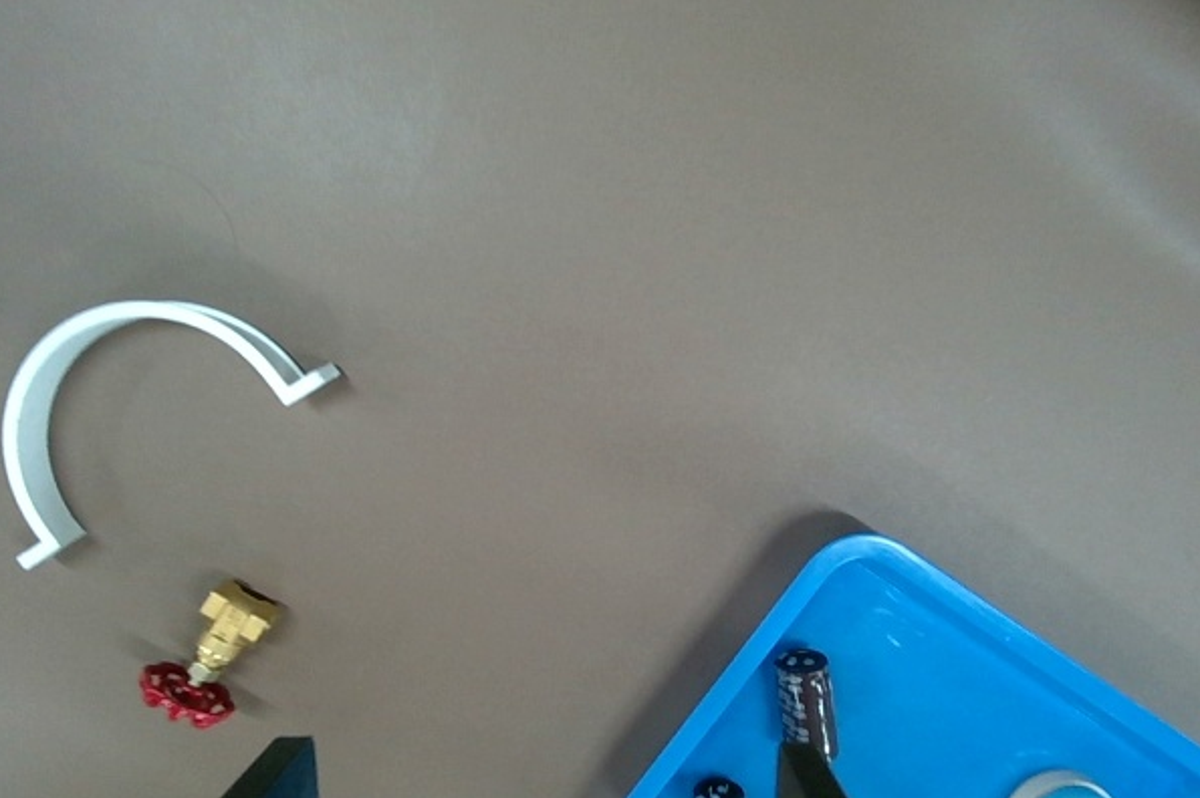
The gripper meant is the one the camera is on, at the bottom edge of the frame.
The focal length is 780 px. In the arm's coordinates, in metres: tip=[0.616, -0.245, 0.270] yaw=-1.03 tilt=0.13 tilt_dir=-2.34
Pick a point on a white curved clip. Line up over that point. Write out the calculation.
White curved clip: at (47, 373)
Where the gripper would land: (560, 495)
Error right in the picture ≈ -0.264 m
Error up in the picture ≈ 0.076 m
Picture right, in the arm's axes = (cos(yaw), sin(yaw)) = (cos(-1.03), sin(-1.03)) = (0.515, -0.857)
Picture up, in the arm's axes = (-sin(yaw), cos(yaw)) = (0.857, 0.515)
Move = error right × picture right + error up × picture up = -0.264 × (0.515, -0.857) + 0.076 × (0.857, 0.515) = (-0.071, 0.265) m
Target = tip + move = (0.616, -0.245) + (-0.071, 0.265) = (0.545, 0.020) m
Length of the move = √((-0.071)² + 0.265²) = 0.274 m
Lined up to begin with (within 0.02 m)? 0.274 ≥ 0.02, so no
